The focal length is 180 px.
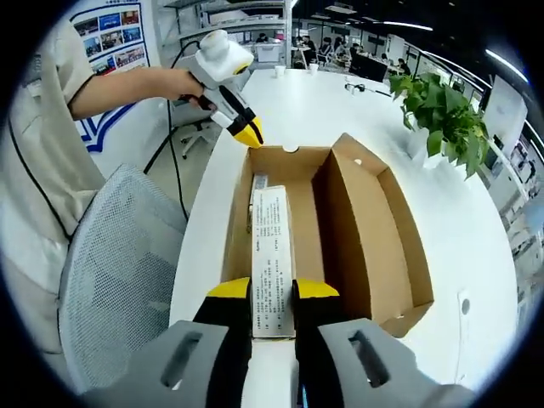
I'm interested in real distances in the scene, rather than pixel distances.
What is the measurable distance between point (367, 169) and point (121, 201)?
46.4cm

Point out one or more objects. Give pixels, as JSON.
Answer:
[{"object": "poster", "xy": [116, 34]}, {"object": "grey mesh chair", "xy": [119, 263]}]

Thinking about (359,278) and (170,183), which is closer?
(359,278)

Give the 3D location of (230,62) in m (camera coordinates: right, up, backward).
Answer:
(-0.056, 0.184, -0.181)

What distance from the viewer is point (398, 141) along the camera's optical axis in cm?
49.9

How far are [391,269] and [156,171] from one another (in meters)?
1.963

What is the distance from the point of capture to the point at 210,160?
43.1cm

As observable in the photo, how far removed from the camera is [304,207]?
0.332 m

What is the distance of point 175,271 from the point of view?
28.4 centimetres

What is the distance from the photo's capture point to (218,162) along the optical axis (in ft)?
1.390

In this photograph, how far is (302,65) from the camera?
3.954 m

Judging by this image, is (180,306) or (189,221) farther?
(189,221)

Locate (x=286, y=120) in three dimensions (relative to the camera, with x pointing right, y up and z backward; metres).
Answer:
(0.046, 0.267, -0.552)

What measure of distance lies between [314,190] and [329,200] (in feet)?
0.186

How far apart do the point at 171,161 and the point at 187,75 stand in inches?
68.12

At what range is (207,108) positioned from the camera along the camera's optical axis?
22.9 centimetres

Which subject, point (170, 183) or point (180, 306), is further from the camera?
point (170, 183)

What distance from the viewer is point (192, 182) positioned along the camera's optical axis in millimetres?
1458
